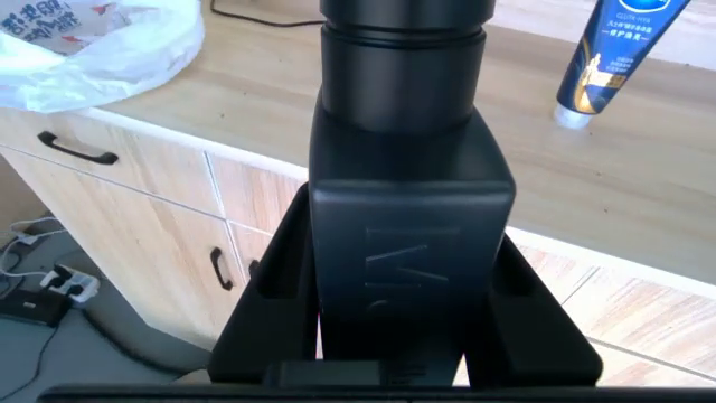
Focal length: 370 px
Prompt: What is the Euclidean distance between the black bottle at [404, 168] and the point at [134, 314] in inches? Format: JSON
Response: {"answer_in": 55.8}

Prompt: What is the Euclidean distance between the point at [244, 34] and the point at [520, 18] in inches? Format: JSON
Response: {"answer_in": 19.5}

Prompt: What is the Euclidean distance between the point at [655, 212] and the point at [214, 247] in inches? Format: JSON
Response: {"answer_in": 24.4}

